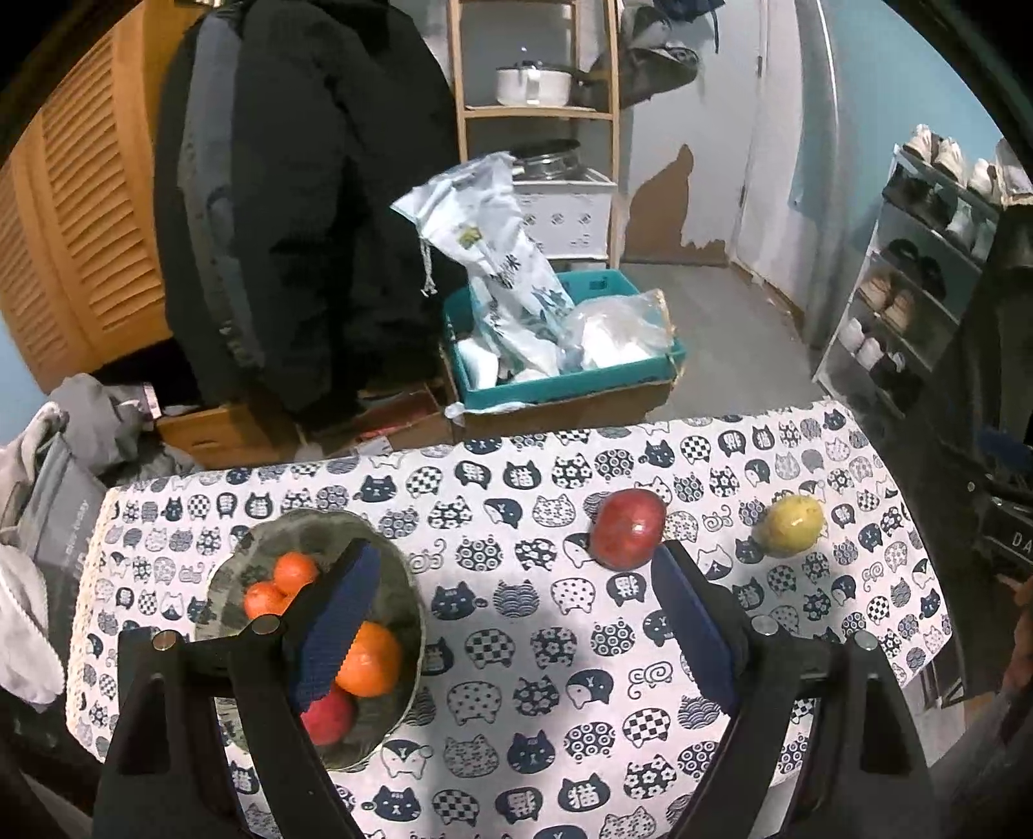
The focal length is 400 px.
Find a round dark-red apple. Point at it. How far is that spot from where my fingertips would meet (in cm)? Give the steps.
Where the fingertips would meet: pixel (512, 538), depth ≈ 13.1 cm
Round dark-red apple: pixel (625, 534), depth ≈ 30.7 cm
Forward = object depth - fingertip depth = 30.7 - 13.1 = 17.6 cm
Right of the fingertips ≈ 9.2 cm
Down from the fingertips ≈ 4.6 cm
Straight-line distance = √(forward² + right² + down²) = √(17.6² + 9.2² + 4.6²) = 20.4 cm
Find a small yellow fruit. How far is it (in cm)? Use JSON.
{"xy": [794, 523], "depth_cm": 31.0}
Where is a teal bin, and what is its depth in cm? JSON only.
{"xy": [582, 284], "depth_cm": 72.3}
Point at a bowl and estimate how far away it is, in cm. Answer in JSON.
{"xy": [317, 534], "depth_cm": 36.5}
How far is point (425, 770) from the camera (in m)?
0.219
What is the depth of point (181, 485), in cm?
38.2
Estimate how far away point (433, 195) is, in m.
0.431
